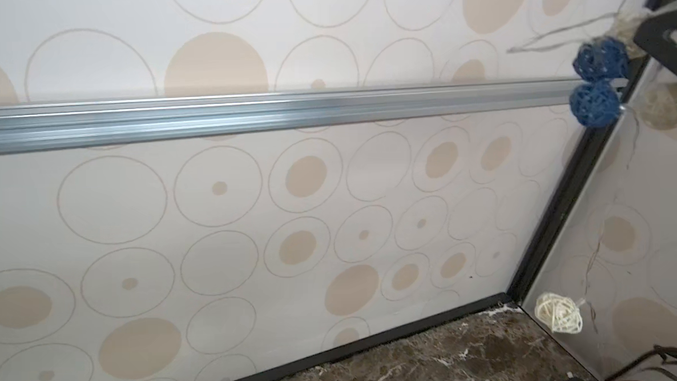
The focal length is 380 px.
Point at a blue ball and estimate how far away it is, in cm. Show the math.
Location: (596, 103)
Opposite edges: (590, 82), (599, 126)
Size in pixels = √((599 − 590)² + (126 − 82)²) = 45 px
Actual size ≈ 2.8 cm
Distance from the camera = focal length × actual size ÷ size in pixels = 380 × 2.8 ÷ 45 = 23.6 cm
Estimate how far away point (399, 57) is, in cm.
45.7
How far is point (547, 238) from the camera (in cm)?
77.8
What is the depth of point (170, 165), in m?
0.41
